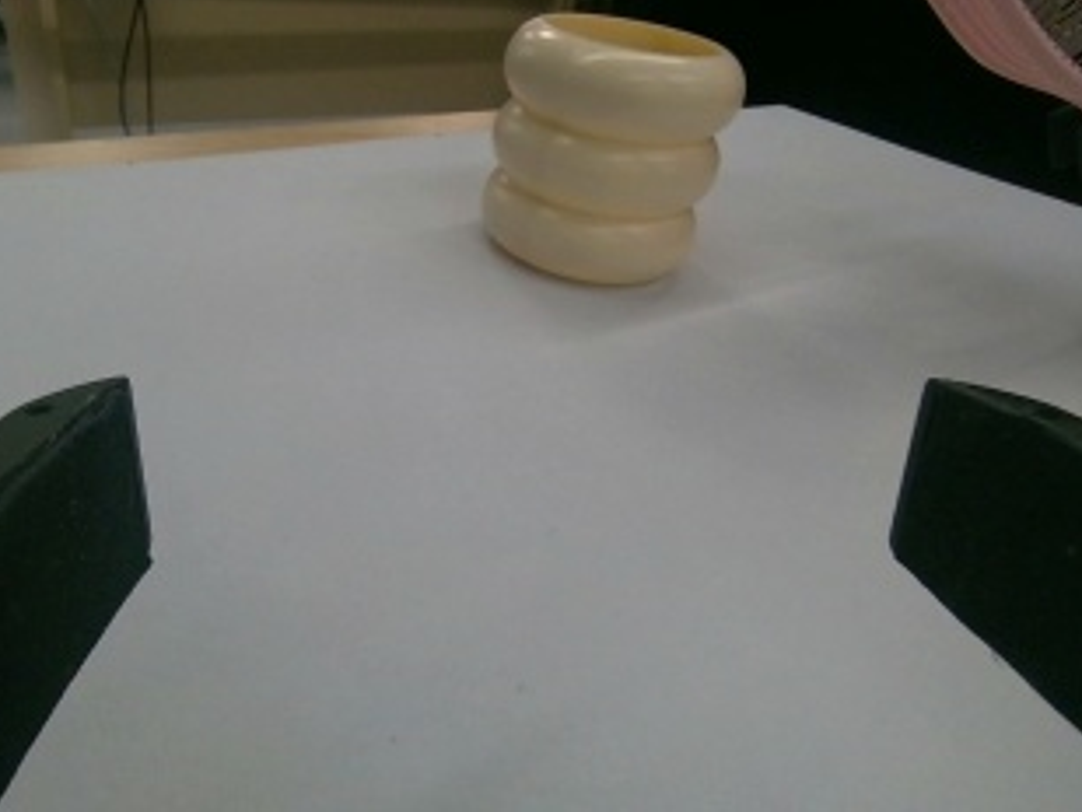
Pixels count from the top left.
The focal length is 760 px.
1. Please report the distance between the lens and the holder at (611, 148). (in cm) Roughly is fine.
31 cm.
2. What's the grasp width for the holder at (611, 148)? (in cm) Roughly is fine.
10 cm.
